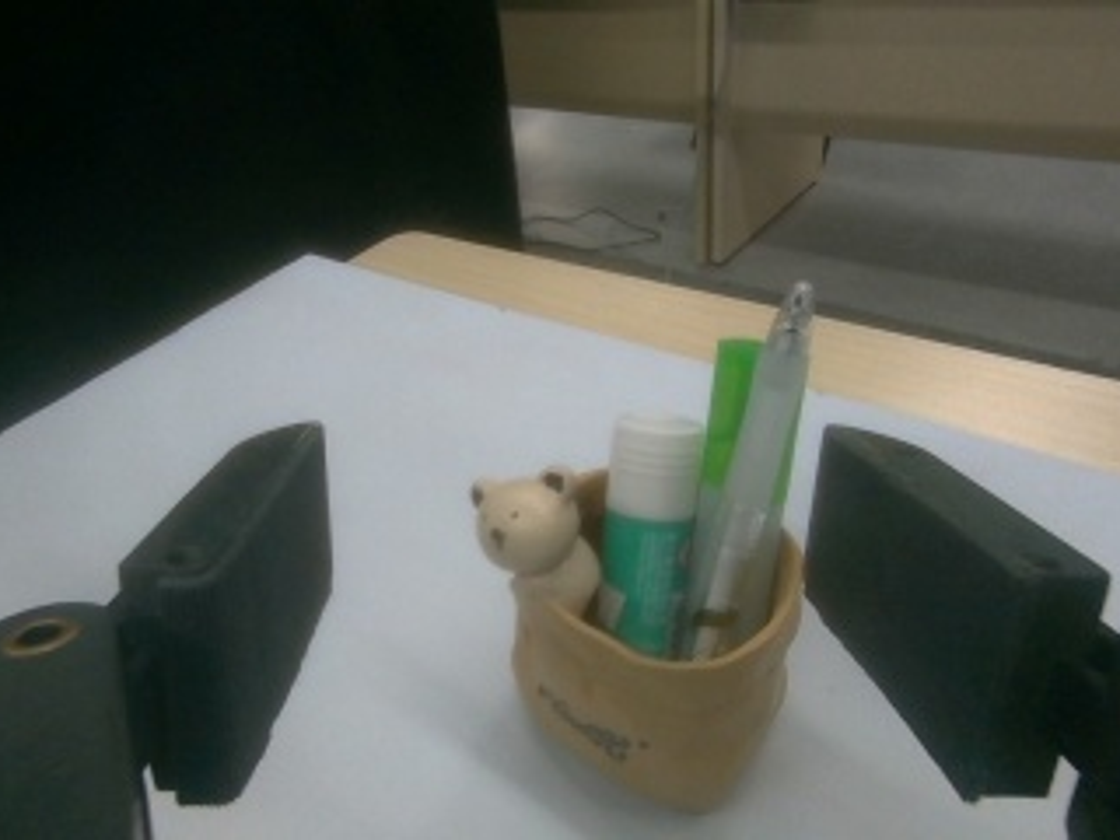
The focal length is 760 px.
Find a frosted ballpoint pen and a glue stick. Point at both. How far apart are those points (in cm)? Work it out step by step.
Frosted ballpoint pen: at (729, 596), depth ≈ 20.0 cm
Glue stick: at (656, 439), depth ≈ 20.7 cm
Offset across the image ≈ 4.5 cm
Depth offset = 20.7 - 20.0 = 0.7 cm
Straight-line distance = √(offset across the image² + depth offset²) = √(4.5² + 0.7²) = 4.6 cm
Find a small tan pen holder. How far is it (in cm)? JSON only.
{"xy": [663, 722], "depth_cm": 19.9}
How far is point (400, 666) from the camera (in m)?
0.283
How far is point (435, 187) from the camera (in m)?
1.353
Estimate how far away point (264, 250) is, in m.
1.153
